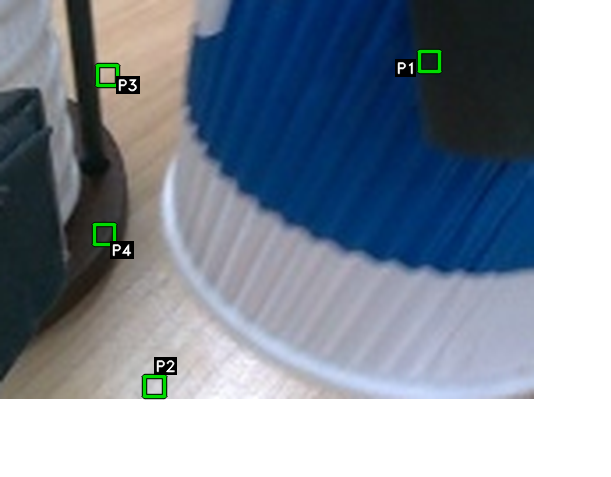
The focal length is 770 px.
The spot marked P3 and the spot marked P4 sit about 0.09 meters from each other.
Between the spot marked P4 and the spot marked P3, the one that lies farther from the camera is the spot marked P3.
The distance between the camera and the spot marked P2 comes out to 0.21 meters.
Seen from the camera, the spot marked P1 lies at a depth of 0.06 meters.
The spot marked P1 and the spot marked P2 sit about 0.16 meters from each other.
